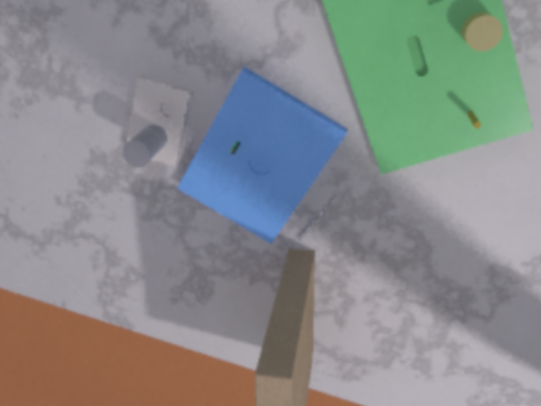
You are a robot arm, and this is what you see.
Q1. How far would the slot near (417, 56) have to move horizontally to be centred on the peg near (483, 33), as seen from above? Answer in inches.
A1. 1.8 inches

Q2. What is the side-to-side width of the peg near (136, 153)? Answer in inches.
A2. 0.9 inches

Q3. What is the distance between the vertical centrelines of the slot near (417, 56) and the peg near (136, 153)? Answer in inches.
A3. 8.8 inches

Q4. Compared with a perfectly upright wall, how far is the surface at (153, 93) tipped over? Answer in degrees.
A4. 89 degrees

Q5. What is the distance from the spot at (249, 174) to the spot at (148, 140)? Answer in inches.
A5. 3.6 inches

